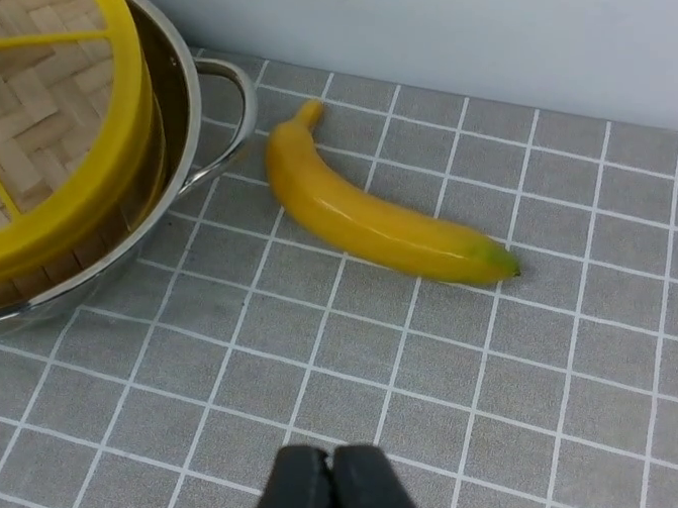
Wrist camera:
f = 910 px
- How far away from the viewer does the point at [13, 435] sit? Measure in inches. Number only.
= 19.8
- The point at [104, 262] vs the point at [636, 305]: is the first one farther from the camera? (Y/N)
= N
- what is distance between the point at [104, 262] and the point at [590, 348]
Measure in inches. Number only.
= 11.2
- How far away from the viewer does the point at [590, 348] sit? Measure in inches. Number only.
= 21.5
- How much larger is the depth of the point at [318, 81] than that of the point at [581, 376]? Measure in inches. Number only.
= 4.6
